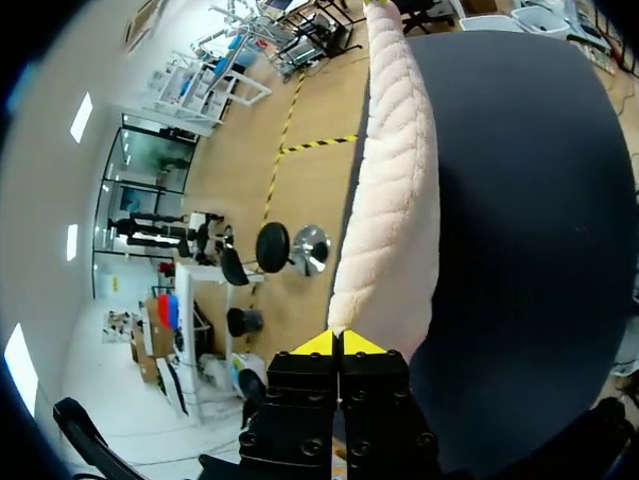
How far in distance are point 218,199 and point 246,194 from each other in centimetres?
71.1

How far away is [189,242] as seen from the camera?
7.441 feet

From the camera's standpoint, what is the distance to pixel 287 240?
1.206 metres

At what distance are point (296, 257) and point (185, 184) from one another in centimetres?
356.5

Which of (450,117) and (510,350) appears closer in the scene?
(510,350)

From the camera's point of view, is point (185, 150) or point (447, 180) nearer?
point (447, 180)

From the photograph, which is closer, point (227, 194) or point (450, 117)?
point (450, 117)

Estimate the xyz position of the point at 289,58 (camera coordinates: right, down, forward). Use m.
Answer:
(-0.357, -1.900, 1.784)

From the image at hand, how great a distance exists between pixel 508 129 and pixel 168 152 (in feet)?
15.055

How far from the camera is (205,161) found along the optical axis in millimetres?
3170

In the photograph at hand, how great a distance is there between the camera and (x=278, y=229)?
1224mm

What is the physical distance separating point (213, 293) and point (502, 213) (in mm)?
2580

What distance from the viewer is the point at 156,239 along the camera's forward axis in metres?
1.993

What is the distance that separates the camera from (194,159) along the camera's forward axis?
364.2cm

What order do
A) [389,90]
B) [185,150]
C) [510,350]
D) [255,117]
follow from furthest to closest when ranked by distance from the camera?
[185,150] > [255,117] > [510,350] > [389,90]

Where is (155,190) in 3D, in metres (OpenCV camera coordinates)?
(-2.968, -0.892, 3.196)

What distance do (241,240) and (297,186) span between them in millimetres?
839

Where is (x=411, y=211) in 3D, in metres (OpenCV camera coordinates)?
(0.053, -0.017, 0.123)

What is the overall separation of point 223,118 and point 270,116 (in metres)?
1.547

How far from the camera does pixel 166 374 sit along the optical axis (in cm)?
119.2

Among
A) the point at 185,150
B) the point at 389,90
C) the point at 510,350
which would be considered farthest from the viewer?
the point at 185,150

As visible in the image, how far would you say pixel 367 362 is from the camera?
0.075m

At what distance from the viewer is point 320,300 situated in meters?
1.380
